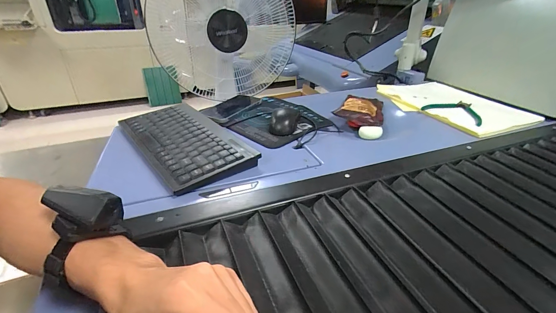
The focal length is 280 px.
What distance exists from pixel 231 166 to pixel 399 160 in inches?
11.49

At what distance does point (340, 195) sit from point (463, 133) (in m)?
0.351

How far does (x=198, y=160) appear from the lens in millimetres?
433

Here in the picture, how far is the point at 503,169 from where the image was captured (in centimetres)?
47.1

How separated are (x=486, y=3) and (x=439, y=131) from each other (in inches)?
19.49

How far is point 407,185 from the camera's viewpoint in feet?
1.424

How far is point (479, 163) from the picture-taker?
50.0 centimetres

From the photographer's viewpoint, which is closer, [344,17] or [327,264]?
[327,264]

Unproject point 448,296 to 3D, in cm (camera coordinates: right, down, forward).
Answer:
(16.9, 13.9, 28.0)

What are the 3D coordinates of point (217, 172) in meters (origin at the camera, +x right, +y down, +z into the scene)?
(-0.089, 0.023, 0.419)

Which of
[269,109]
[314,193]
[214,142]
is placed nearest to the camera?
[314,193]

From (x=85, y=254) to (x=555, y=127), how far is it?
0.878 meters

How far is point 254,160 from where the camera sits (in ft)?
1.487

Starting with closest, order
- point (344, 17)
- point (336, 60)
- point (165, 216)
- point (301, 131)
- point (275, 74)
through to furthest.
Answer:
point (165, 216) < point (301, 131) < point (275, 74) < point (336, 60) < point (344, 17)

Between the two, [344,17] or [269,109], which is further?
[344,17]

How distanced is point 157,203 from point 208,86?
2.426 feet

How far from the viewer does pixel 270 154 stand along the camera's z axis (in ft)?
1.640

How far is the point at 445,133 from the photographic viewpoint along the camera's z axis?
579mm

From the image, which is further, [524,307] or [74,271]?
[524,307]

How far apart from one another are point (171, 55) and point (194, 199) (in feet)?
2.290

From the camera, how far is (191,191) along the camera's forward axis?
395 mm

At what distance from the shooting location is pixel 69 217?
243 mm

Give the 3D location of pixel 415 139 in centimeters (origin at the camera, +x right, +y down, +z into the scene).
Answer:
(27.3, -3.4, 56.2)
